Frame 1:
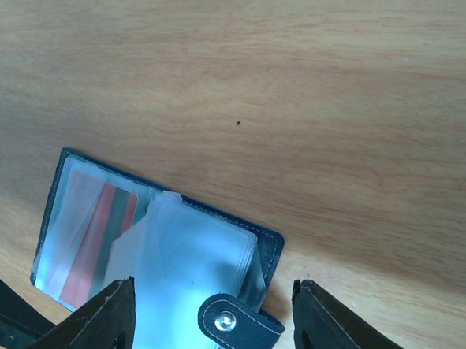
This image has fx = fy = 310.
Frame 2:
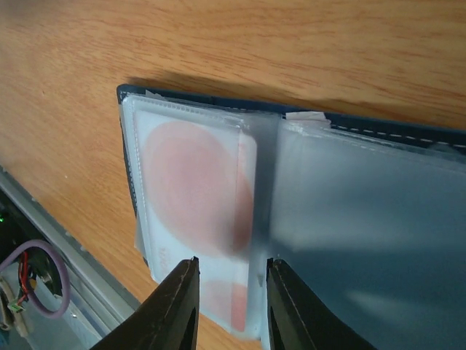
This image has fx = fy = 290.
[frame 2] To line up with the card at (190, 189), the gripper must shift left.
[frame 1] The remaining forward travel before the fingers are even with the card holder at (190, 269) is 5.7 cm.
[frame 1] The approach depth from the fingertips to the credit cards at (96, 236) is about 8.6 cm.
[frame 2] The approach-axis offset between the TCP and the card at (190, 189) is 2.1 cm.
